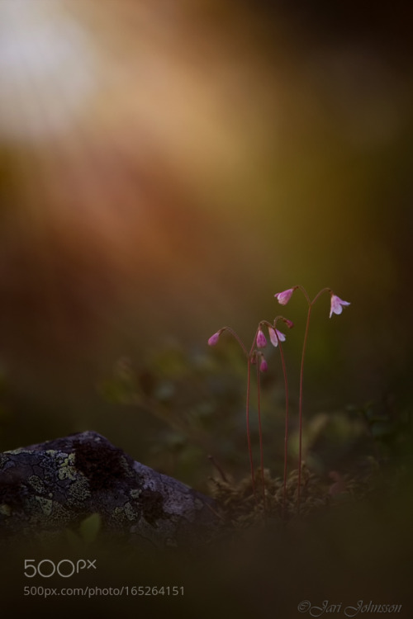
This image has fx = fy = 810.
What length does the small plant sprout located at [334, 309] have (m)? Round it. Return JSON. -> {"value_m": 0.08}
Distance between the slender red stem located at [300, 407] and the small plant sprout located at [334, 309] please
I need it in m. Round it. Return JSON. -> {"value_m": 0.04}
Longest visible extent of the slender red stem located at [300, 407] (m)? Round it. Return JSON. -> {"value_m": 0.07}
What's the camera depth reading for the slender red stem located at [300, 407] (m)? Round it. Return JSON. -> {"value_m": 0.29}
